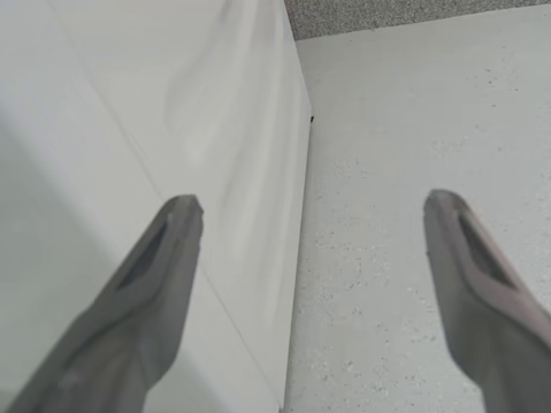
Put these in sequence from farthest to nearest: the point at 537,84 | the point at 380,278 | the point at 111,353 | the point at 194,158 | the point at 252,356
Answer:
the point at 537,84 > the point at 380,278 > the point at 252,356 > the point at 194,158 > the point at 111,353

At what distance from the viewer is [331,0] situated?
0.82 m

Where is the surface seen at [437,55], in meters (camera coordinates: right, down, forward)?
(0.236, -0.219, 0.791)

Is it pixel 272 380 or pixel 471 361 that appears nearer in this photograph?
pixel 471 361

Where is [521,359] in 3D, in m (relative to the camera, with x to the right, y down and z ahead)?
(0.033, 0.020, 0.076)

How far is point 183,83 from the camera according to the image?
340mm

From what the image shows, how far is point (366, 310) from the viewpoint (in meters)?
0.57

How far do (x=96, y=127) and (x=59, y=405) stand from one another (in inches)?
7.65

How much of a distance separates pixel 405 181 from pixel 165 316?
60.1cm

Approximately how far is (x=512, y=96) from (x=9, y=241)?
2.107 ft

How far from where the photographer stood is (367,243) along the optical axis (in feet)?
2.03

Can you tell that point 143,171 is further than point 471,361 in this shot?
Yes

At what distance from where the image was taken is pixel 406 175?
2.194ft

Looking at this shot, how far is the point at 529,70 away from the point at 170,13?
575mm

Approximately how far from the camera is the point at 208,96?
38.2 centimetres

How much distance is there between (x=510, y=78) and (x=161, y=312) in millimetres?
747

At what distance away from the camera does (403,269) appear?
0.59m

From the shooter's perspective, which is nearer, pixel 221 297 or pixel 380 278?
pixel 221 297

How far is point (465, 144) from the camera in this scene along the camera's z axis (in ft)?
2.22

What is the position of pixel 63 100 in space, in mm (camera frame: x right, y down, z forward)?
(-84, -42, 227)

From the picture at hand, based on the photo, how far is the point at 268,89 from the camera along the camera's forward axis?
1.772 ft

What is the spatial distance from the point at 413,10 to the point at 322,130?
27.1 cm

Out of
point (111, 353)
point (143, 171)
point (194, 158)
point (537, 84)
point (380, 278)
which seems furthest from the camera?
point (537, 84)
